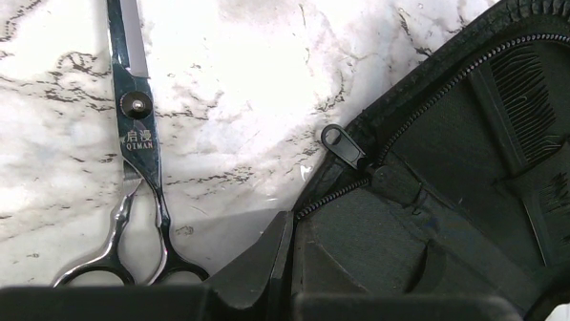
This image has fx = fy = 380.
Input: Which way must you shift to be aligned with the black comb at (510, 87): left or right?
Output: right
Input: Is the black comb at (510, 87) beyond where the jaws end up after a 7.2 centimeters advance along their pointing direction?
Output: no
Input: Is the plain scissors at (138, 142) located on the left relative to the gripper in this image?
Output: yes
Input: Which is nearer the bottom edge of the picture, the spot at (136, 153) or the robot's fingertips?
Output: the robot's fingertips
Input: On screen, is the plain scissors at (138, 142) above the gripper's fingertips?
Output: yes
